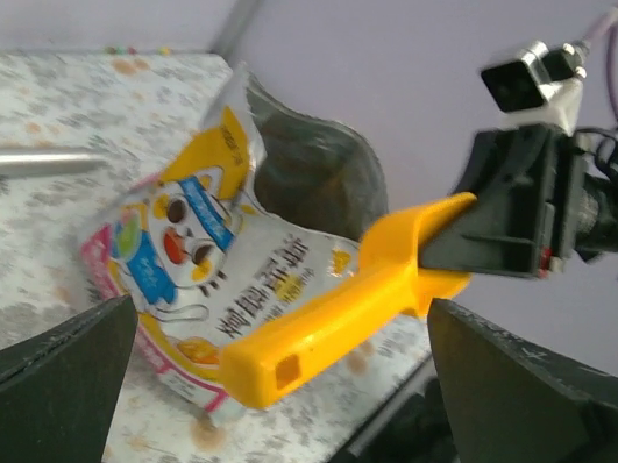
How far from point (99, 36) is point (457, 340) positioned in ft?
2.842

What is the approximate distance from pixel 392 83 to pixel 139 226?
57.9 cm

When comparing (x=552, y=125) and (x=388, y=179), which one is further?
(x=388, y=179)

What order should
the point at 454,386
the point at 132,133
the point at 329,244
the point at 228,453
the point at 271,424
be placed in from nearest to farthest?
the point at 454,386, the point at 329,244, the point at 228,453, the point at 271,424, the point at 132,133

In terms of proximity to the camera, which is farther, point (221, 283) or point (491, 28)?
point (491, 28)

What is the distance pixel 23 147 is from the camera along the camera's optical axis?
619mm

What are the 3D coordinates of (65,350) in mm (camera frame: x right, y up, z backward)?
(-50, -24, -99)

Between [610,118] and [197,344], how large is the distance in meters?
0.638

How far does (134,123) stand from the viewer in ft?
2.487

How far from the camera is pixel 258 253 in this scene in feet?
1.404

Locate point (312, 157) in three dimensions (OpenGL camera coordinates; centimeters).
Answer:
(0.3, 7.4, -51.0)

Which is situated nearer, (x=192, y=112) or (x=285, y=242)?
(x=285, y=242)

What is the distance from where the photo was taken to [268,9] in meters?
0.976

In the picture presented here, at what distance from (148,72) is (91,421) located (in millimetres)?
840

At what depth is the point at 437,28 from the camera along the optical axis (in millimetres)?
813

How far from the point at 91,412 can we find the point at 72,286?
481mm

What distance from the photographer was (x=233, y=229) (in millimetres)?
415

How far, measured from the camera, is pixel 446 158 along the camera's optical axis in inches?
33.77

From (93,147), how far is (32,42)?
0.212 metres

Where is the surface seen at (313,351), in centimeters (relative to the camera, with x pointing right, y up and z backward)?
(0.1, -4.5, -18.7)

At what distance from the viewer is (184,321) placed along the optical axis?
440mm

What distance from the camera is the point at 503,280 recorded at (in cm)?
85.8

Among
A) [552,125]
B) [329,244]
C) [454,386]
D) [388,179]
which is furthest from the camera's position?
[388,179]
